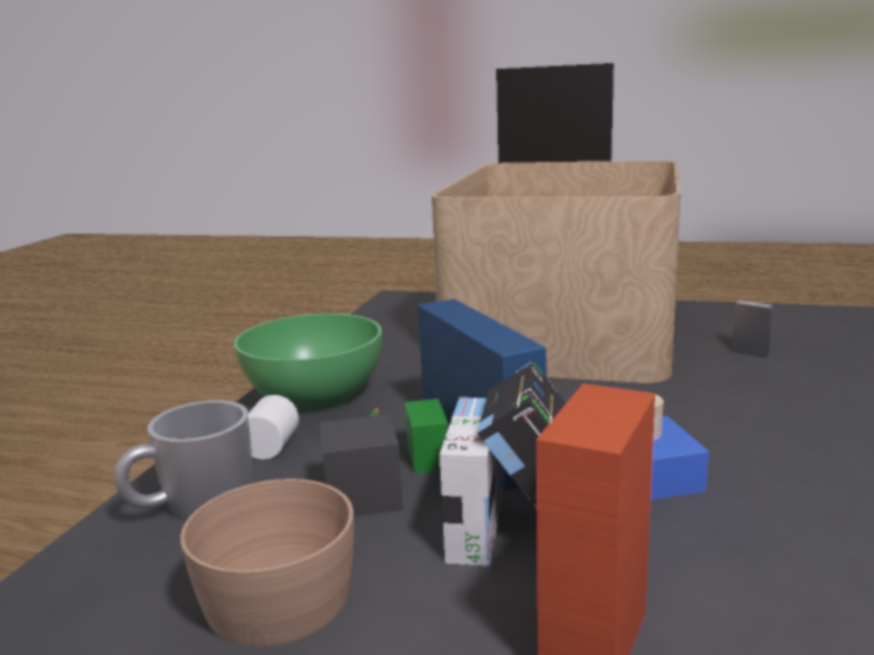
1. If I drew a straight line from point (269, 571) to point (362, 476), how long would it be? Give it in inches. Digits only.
6.0
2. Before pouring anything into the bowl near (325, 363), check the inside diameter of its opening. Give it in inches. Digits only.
5.6
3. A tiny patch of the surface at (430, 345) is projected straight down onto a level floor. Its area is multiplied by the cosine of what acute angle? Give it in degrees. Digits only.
90
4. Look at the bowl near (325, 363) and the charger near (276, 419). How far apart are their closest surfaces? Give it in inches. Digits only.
0.5
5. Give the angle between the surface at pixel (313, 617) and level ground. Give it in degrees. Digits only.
79
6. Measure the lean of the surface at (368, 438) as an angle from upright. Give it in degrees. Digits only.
90
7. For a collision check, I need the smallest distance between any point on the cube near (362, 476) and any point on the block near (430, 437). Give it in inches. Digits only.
0.7
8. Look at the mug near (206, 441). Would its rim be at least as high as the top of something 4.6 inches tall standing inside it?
No
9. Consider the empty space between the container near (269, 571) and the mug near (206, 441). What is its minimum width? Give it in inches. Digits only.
2.2
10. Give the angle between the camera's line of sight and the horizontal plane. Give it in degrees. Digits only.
18
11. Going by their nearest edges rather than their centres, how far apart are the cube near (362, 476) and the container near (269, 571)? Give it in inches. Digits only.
1.6
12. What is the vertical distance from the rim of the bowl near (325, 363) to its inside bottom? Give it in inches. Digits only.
2.5
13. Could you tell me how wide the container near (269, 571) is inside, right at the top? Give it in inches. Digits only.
3.9
